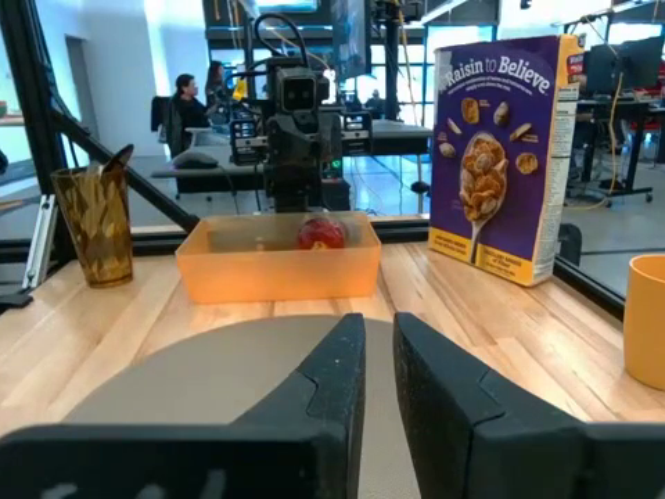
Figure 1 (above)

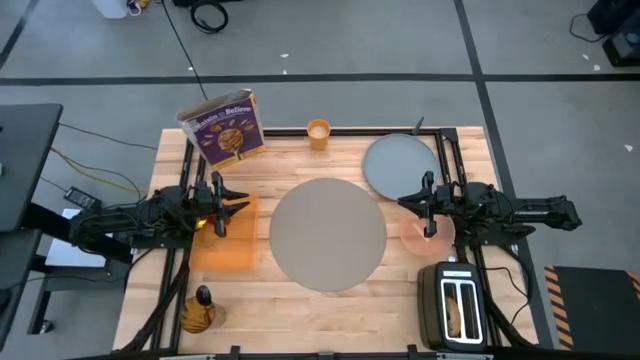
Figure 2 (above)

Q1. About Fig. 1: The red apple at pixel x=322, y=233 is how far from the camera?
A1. The range from the camera to the red apple at pixel x=322, y=233 is 64.3 cm.

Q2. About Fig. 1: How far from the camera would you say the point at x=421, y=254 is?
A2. The distance between the lens and the point at x=421, y=254 is 72.0 cm.

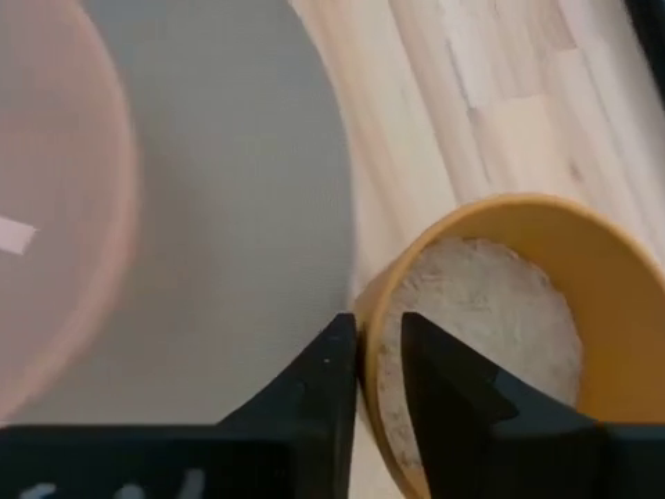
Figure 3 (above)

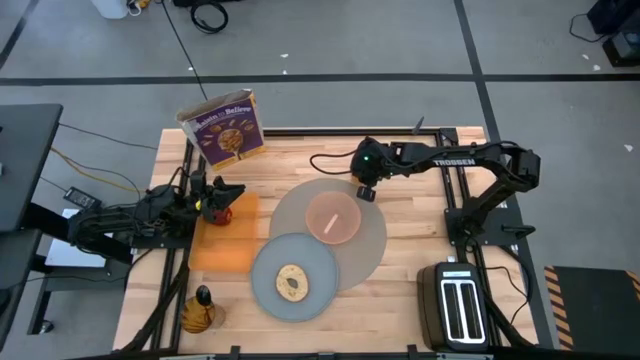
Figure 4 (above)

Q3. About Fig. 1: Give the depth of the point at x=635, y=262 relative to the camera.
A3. Relative to the camera, the point at x=635, y=262 sits at a depth of 39.6 cm.

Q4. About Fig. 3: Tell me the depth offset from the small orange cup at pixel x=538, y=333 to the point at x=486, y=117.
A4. Relative to the camera, the point at x=486, y=117 is deeper than the small orange cup at pixel x=538, y=333 by 9.8 cm.

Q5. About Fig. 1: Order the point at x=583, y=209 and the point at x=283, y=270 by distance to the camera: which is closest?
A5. Comparing the point at x=583, y=209 with the point at x=283, y=270, the nearer to the camera is the point at x=283, y=270.

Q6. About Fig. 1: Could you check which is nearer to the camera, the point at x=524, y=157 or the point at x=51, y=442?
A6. Weighing the point at x=524, y=157 against the point at x=51, y=442 for camera distance, the nearer is the point at x=51, y=442.

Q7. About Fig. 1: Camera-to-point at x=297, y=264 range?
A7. The z-distance from the camera to the point at x=297, y=264 is 54.9 cm.

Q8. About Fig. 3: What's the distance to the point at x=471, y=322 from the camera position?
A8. The point at x=471, y=322 lies at roughly 12.1 cm from the camera.

